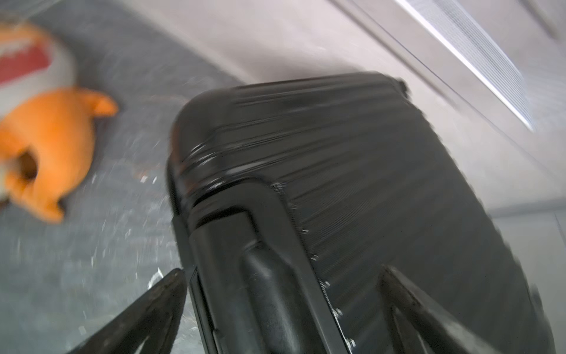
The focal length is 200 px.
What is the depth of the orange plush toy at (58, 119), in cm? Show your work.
True size ~ 21.9 cm
Edges: (58, 42), (58, 222)
Size in the image = 222 - 42 = 180 px
Distance = focal length * true size / size in the image = 200 * 21.9 / 180 = 24.3 cm
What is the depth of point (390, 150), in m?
0.228
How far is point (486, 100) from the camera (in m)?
0.374
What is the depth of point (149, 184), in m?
0.308
